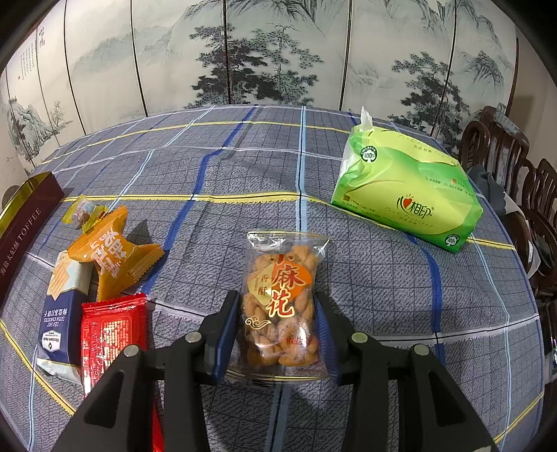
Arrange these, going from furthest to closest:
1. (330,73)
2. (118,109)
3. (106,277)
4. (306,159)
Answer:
(118,109) > (330,73) > (306,159) > (106,277)

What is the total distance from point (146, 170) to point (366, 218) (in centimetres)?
26.2

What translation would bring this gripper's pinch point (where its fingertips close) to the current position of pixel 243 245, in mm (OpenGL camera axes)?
(-24, 33, -25)

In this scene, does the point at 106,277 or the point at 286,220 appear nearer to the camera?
the point at 106,277

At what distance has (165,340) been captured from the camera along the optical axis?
0.107 metres

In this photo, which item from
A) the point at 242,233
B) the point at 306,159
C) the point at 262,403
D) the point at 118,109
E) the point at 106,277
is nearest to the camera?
the point at 262,403

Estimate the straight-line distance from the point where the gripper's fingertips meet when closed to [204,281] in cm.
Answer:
4.8

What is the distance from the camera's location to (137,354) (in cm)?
5.8

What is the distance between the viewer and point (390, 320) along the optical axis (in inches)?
4.57

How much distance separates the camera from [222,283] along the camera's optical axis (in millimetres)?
134

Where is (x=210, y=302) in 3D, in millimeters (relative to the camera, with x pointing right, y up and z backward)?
(-40, -39, -125)

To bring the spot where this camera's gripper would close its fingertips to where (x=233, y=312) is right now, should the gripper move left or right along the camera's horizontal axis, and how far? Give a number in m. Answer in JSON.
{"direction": "left", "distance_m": 0.020}

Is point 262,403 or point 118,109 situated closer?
point 262,403

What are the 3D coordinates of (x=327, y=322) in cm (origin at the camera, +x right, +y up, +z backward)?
(2.3, -3.5, -8.5)

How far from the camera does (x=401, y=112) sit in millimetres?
731

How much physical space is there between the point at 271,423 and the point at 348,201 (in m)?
0.166

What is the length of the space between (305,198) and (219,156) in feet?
0.406

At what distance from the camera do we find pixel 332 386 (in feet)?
0.304

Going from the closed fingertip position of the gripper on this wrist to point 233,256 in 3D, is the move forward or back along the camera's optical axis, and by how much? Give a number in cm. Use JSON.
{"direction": "forward", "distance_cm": 1.9}

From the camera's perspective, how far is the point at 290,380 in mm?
89

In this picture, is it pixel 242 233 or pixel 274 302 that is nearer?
pixel 274 302

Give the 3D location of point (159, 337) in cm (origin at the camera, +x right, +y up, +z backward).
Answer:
(-7.0, -5.9, -10.8)

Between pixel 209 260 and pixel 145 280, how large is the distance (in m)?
0.051

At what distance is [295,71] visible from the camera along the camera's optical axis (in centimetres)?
67.6

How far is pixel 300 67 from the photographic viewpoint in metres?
0.661

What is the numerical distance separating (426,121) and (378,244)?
1049mm

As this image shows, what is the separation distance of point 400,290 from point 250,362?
108mm
